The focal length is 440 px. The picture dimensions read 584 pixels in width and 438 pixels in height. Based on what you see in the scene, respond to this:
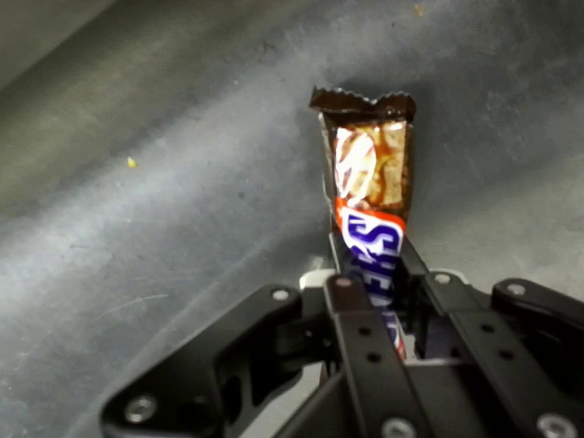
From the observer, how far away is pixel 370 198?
0.148 metres

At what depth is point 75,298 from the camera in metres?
0.185

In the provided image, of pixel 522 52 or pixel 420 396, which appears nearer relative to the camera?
pixel 420 396

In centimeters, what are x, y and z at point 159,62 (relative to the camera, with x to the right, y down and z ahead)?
(-4.6, -5.5, 15.4)

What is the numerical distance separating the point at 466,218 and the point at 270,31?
0.106 m

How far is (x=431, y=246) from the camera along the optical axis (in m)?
0.186

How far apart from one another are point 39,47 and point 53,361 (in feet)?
0.429

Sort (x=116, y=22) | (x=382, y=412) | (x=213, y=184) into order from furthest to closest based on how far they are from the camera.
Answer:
(x=213, y=184)
(x=116, y=22)
(x=382, y=412)

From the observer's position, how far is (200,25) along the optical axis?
150 mm

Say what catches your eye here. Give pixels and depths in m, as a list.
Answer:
- brown packet [371,164]: 0.146 m
- metal sink floor [168,243]: 0.179 m

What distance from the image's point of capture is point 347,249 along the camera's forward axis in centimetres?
15.5

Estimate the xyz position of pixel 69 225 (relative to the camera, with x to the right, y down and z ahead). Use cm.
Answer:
(-8.8, 0.3, 17.4)

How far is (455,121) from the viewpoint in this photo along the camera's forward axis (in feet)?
0.546

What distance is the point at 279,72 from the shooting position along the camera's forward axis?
157 mm

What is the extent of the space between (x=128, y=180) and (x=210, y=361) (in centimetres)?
9.8

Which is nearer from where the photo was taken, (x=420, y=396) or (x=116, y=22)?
(x=420, y=396)

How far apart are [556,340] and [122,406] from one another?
0.100 m

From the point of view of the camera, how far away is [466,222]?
7.18 inches
